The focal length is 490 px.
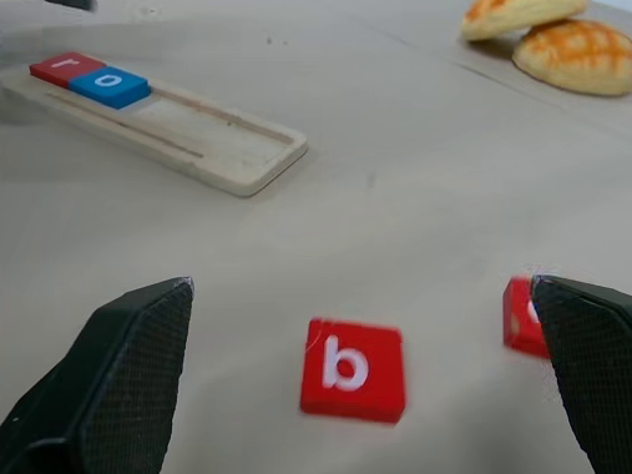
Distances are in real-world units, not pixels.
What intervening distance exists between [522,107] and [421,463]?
0.263m

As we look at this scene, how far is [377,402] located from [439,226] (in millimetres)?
96

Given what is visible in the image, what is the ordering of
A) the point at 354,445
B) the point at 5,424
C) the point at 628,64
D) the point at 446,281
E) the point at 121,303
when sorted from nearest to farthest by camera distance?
the point at 5,424 < the point at 121,303 < the point at 354,445 < the point at 446,281 < the point at 628,64

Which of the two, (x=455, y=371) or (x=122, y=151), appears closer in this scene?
(x=455, y=371)

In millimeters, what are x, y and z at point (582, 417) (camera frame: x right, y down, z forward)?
(46, 31, 83)

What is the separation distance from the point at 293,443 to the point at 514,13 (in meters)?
0.385

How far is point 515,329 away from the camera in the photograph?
0.533 feet

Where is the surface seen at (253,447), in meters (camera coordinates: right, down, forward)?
(-0.016, 0.055, 0.128)

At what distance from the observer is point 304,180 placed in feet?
0.752

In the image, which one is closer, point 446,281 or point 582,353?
point 582,353

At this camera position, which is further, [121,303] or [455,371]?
[455,371]

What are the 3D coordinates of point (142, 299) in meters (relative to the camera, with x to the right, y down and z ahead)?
(-0.029, 0.010, 0.081)

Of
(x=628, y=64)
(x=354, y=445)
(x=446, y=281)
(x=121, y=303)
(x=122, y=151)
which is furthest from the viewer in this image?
(x=628, y=64)

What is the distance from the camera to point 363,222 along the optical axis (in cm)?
20.8

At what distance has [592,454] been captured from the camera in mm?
80

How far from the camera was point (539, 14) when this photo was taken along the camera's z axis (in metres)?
0.380

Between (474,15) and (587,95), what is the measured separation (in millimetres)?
119

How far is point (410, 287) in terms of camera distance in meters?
0.179

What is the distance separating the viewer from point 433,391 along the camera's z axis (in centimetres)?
14.7

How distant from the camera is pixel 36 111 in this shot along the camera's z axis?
10.05 inches

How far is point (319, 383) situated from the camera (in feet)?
0.462

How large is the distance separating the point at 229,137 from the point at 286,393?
0.488 feet

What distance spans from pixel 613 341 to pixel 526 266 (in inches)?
5.07
